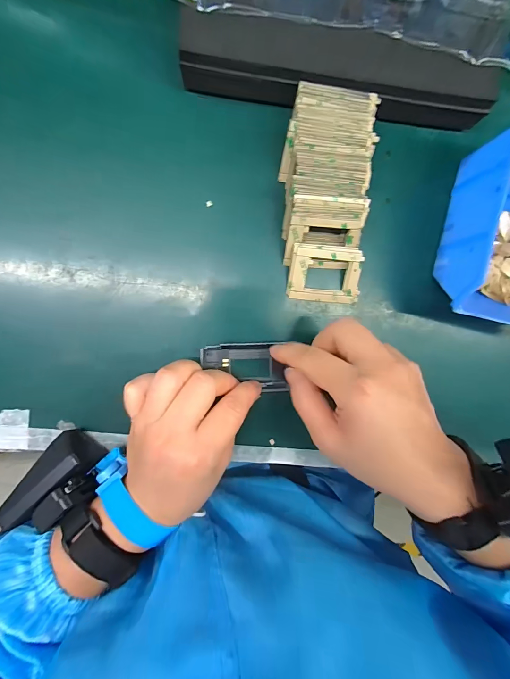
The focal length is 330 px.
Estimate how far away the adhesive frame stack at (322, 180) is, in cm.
23.7
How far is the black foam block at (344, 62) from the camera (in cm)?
22.6
